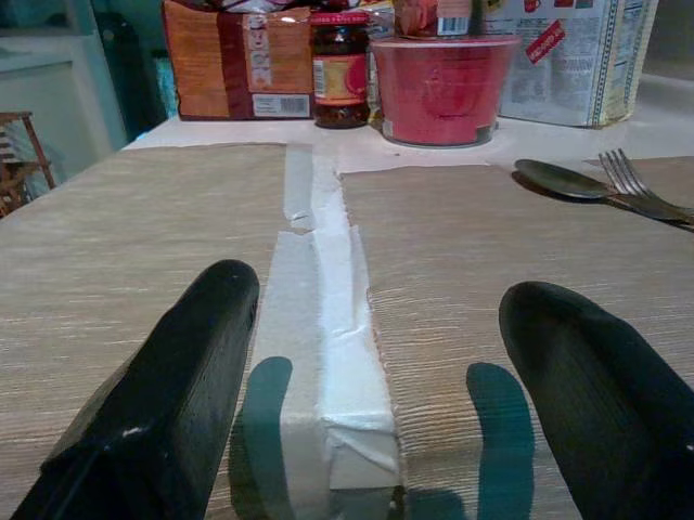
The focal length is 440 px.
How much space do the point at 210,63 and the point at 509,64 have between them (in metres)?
0.307

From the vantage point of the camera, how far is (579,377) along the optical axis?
0.242 feet

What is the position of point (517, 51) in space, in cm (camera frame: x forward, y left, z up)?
(43.9, -16.6, 21.0)

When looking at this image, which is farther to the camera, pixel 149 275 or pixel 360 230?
pixel 360 230

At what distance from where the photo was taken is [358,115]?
0.454 metres

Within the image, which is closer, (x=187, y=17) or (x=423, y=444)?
(x=423, y=444)

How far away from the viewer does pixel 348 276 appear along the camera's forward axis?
195 mm

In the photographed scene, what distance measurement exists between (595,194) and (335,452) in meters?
0.223

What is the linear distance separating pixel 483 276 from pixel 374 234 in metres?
0.063

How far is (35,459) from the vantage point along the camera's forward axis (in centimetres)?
12.1

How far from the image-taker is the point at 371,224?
0.243 metres

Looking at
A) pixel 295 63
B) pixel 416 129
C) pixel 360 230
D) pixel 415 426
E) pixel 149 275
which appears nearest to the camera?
pixel 415 426

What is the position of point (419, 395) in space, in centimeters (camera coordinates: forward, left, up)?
(13.4, -2.0, -4.1)

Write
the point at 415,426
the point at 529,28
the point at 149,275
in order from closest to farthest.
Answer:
1. the point at 415,426
2. the point at 149,275
3. the point at 529,28

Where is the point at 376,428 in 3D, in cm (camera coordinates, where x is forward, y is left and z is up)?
(12.7, -0.7, -4.8)

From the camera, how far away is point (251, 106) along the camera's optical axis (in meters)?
0.495

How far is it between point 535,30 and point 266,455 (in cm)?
44.9

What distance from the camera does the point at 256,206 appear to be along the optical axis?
0.887 feet

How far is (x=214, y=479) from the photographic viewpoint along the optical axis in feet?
0.256

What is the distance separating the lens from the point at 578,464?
75mm

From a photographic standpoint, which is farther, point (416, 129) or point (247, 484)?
point (416, 129)

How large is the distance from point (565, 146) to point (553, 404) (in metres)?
0.350

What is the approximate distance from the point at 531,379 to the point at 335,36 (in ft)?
1.343
